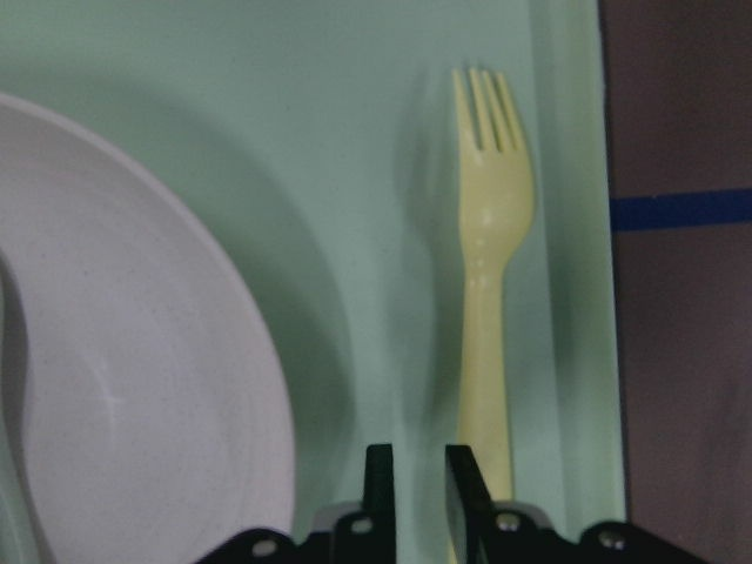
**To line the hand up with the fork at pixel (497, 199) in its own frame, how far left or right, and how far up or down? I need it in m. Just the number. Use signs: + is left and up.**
[-0.022, 0.082]

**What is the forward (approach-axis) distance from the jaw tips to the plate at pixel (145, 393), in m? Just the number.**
0.014

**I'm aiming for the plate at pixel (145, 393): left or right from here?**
left

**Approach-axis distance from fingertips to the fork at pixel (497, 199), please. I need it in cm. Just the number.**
0.6

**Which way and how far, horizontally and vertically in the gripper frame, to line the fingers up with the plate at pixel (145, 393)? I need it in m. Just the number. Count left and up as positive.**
[0.086, 0.022]

